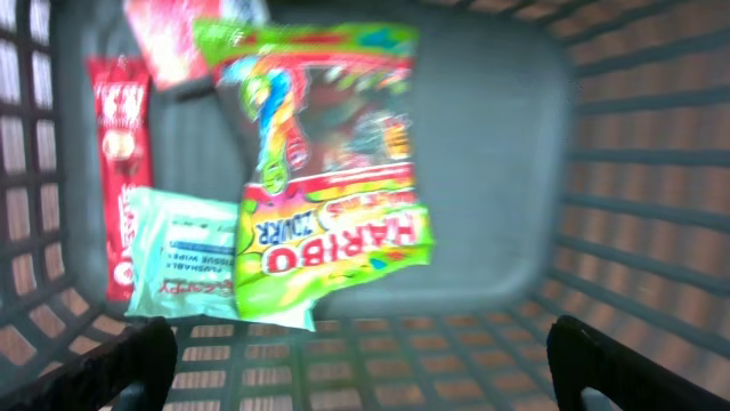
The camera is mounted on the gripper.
Need to align with the container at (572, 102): what's my horizontal and vertical correction? No need to be exact.
Answer: Pointing the fingers straight at the container calls for a shift of 16cm right and 2cm up.
Compute the distance along the gripper's forward axis from the finger tips to the container. No need to be exact.
Answer: The approach-axis offset between the TCP and the container is 22cm.
